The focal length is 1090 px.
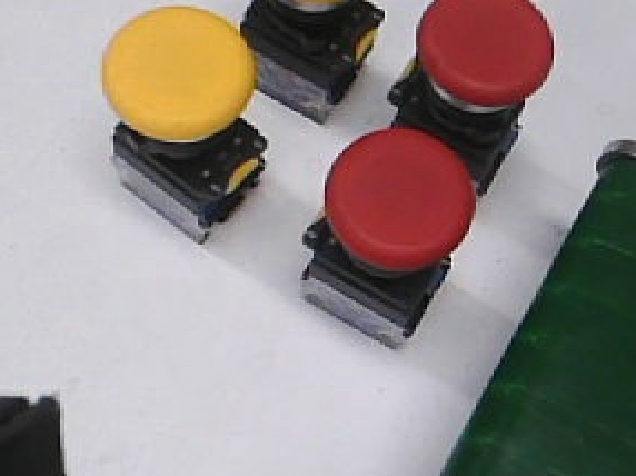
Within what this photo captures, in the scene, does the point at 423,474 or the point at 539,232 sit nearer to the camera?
the point at 423,474

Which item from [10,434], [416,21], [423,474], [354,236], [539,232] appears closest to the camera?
[10,434]

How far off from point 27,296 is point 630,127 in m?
0.201

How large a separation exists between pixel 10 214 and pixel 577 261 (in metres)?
0.173

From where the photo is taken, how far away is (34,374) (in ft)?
1.068

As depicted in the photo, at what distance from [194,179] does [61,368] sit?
2.70 inches

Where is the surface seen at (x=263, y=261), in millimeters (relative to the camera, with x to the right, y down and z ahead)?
(-17, 7, 341)

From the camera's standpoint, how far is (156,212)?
1.133 ft

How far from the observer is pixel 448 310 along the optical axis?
33.7cm

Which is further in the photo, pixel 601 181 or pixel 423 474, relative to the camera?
pixel 423 474

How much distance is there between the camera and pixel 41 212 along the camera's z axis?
34.4 cm

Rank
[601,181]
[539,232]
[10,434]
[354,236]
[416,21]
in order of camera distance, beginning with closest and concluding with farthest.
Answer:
[10,434] < [354,236] < [601,181] < [539,232] < [416,21]

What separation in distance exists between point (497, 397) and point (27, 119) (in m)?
0.179

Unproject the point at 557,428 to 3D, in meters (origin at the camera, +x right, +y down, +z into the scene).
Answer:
(0.057, 0.046, 0.258)

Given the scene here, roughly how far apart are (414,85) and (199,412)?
11.4 centimetres

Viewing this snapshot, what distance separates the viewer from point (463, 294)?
0.339 m

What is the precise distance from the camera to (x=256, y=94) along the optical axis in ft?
1.190

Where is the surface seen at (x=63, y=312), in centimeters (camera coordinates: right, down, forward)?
(-7.4, 2.2, 33.2)

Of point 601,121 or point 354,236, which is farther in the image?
point 601,121

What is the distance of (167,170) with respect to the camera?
1.013ft

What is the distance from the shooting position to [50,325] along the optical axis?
0.331 m

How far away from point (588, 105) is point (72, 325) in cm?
18.2

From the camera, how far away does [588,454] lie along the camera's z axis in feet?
0.840
